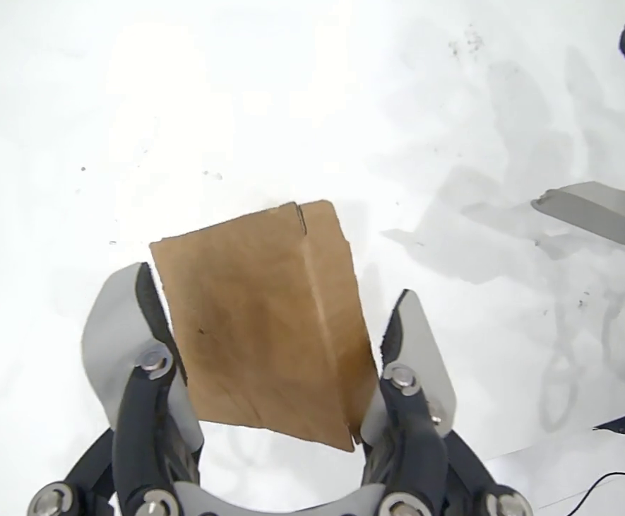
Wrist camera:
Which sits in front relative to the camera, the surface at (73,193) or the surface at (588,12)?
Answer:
The surface at (73,193) sits closer.
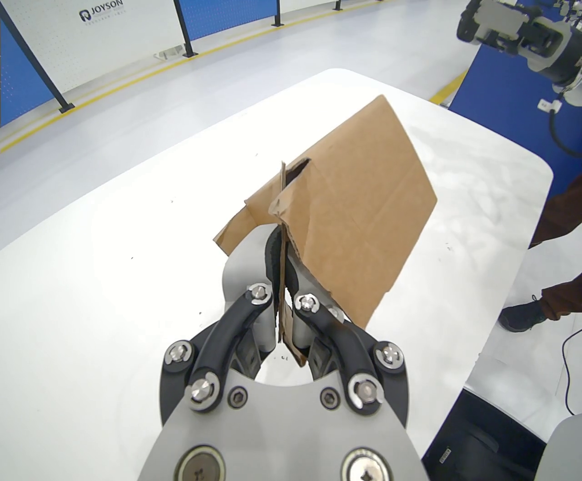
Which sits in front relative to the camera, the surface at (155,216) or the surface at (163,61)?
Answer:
The surface at (155,216) sits closer.
